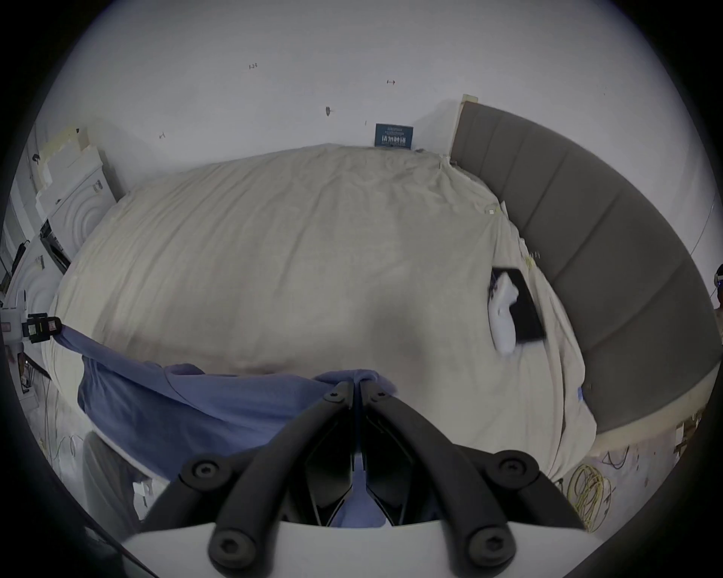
<question>Depth difference? point 517,265 vs. point 397,376. Tell me briefly.</question>
<answer>Just about 0.105 m.</answer>
<question>If I'm looking through this camera, how far away is point 302,116? Answer in a sentence.</question>
<answer>I'd estimate 0.741 m.</answer>
<question>Point 433,165 — depth? Answer in a sentence.</question>
<answer>I'd say 0.676 m.</answer>
<question>Using depth, how far is point 517,265 from point 236,317? Answer in a sentence.</question>
<answer>My estimate is 0.538 m.</answer>
<question>Estimate how far point 423,133 lies from point 432,143 in the physical scene. Tell me briefly.</question>
<answer>Roughly 0.067 m.</answer>
<question>How far does point 432,143 lie from the point of view of this shot? Answer in a sentence.</question>
<answer>It's 0.852 m away.</answer>
<question>Estimate the real-world distance between point 302,116 and point 397,376. Answer in a sentence.</question>
<answer>The distance is about 1.066 m.</answer>
<question>closer one? point 236,317 / point 423,133
Answer in a sentence.</question>
<answer>Point 236,317 is closer.</answer>
